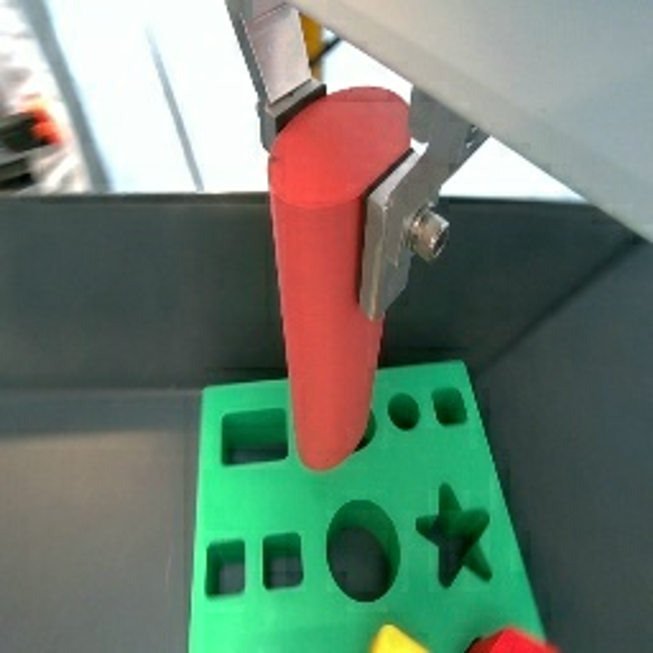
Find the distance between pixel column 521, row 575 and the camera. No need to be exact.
The photo places pixel column 521, row 575 at a depth of 276 millimetres.
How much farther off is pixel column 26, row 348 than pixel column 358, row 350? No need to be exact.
With pixel column 358, row 350 set to zero depth, pixel column 26, row 348 sits at 195 millimetres.
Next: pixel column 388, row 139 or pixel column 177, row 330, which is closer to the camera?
From the camera's viewpoint, the closer of pixel column 388, row 139 and pixel column 177, row 330 is pixel column 388, row 139.
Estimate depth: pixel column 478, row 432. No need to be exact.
From where the picture was taken, pixel column 478, row 432 is about 326 millimetres away.
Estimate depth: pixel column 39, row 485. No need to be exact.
Pixel column 39, row 485 sits 343 millimetres from the camera.
